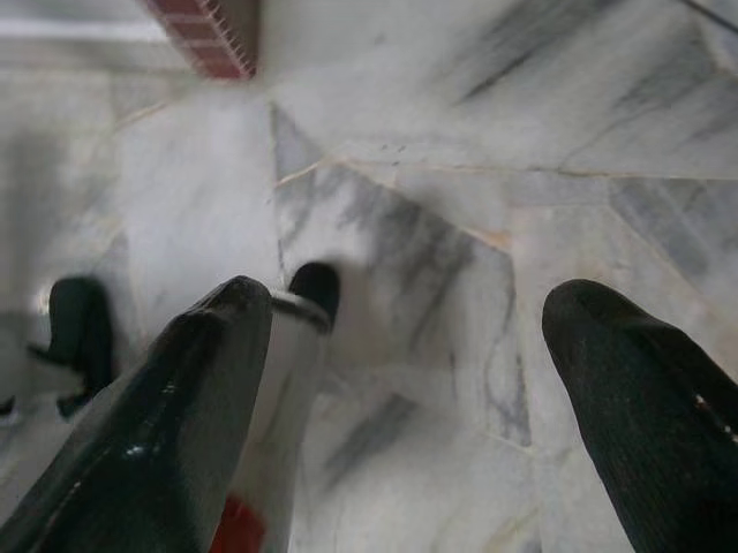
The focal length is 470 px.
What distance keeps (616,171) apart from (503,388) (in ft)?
1.110

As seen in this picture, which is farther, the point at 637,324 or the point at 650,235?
the point at 650,235

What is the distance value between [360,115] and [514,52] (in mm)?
229

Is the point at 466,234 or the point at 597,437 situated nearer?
the point at 597,437

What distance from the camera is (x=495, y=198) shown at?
64.5 centimetres

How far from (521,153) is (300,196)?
1.010 ft

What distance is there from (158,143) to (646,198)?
26.46 inches

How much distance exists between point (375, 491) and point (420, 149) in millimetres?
470

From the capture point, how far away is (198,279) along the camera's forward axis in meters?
0.636

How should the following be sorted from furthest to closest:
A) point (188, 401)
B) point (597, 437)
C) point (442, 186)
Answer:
point (442, 186) > point (597, 437) > point (188, 401)

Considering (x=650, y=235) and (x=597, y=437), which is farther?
(x=650, y=235)

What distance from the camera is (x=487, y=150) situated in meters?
0.644

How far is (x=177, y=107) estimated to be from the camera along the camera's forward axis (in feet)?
2.081

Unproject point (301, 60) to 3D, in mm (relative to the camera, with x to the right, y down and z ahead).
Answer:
(-91, -285, 635)

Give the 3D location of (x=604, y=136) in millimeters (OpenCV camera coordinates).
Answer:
(325, -185, 646)

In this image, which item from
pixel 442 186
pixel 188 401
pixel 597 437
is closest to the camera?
pixel 188 401

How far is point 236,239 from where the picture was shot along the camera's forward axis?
0.637 meters

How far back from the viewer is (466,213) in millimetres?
644

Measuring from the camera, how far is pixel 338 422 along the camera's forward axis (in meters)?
0.642

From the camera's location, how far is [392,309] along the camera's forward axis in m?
0.642

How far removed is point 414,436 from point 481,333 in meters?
0.168

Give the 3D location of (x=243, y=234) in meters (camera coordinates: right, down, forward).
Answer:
(-0.169, -0.049, 0.637)

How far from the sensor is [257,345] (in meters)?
0.093
